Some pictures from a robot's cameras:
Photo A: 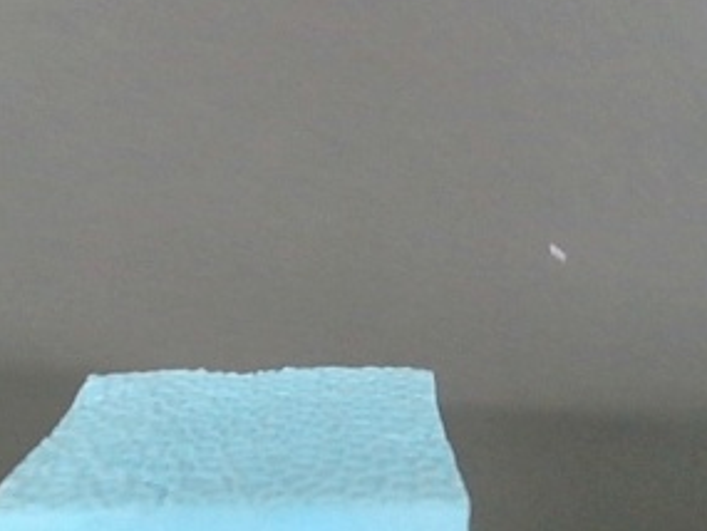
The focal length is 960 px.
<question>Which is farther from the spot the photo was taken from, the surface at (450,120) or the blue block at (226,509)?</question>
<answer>the surface at (450,120)</answer>
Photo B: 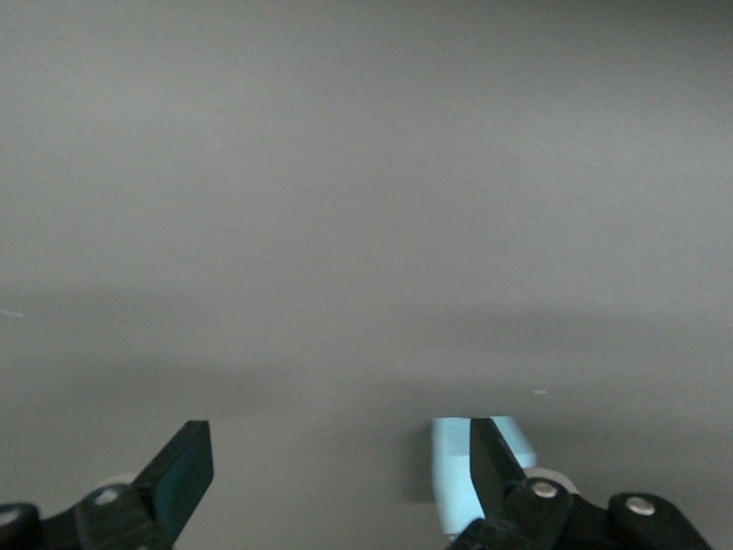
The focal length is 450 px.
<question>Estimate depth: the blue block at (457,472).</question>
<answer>approx. 0.330 m</answer>
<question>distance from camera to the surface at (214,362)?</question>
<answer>approx. 0.357 m</answer>
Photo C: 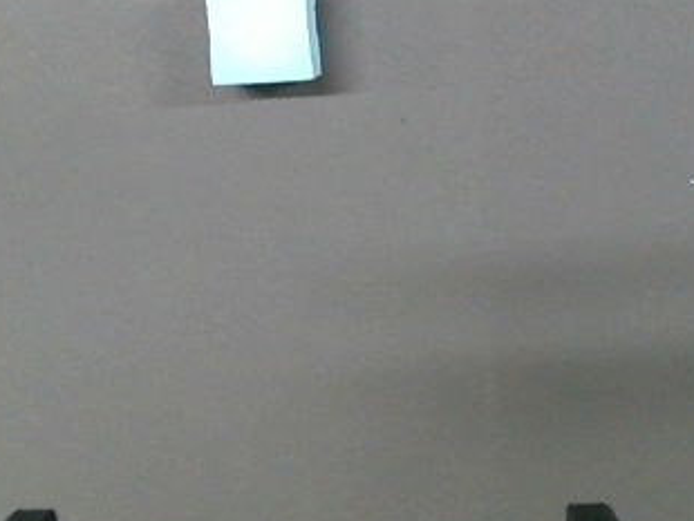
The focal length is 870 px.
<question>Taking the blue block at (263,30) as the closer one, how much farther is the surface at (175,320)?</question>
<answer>approx. 0.100 m</answer>
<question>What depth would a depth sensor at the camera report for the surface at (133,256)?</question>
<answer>approx. 0.578 m</answer>
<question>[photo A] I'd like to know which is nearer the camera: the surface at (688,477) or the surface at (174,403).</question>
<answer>the surface at (174,403)</answer>
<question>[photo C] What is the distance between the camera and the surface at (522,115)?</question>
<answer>approx. 0.547 m</answer>
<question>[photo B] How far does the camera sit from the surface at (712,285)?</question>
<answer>approx. 0.359 m</answer>
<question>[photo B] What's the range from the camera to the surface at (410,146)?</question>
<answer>approx. 0.335 m</answer>
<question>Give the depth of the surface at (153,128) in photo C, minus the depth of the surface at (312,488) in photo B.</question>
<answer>0.182 m</answer>
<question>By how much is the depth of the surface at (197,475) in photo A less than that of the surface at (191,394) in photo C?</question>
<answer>0.481 m</answer>
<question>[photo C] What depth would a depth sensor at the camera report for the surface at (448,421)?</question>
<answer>approx. 0.597 m</answer>
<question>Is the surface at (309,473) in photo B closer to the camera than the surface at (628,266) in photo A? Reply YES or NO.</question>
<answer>NO</answer>
